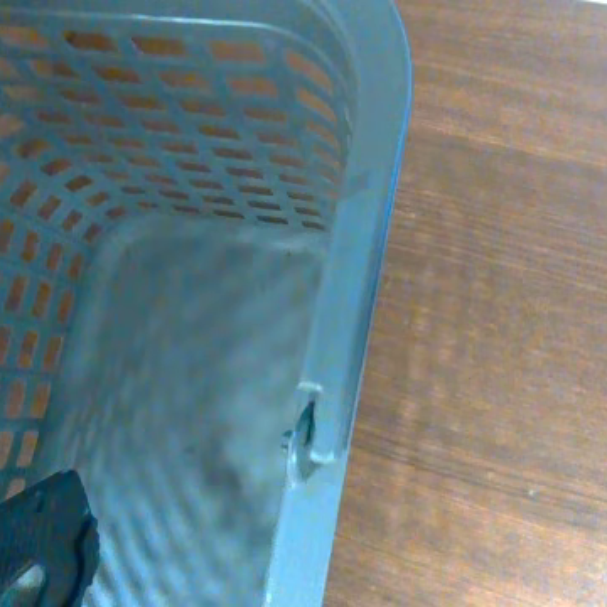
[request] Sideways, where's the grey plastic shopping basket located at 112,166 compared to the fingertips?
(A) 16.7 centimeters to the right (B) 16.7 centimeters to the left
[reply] (B) 16.7 centimeters to the left
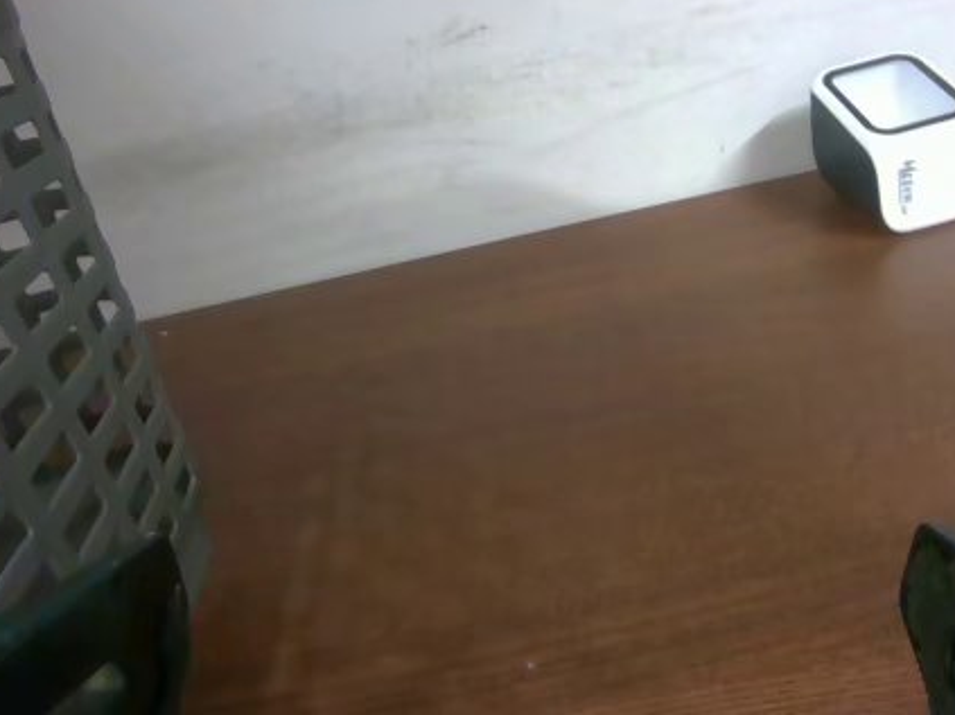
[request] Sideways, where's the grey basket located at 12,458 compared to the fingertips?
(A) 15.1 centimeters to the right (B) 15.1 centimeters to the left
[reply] (B) 15.1 centimeters to the left
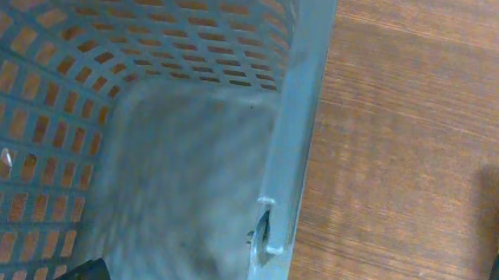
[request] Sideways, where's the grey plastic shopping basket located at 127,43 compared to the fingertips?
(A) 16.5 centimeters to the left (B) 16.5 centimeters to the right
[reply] (A) 16.5 centimeters to the left
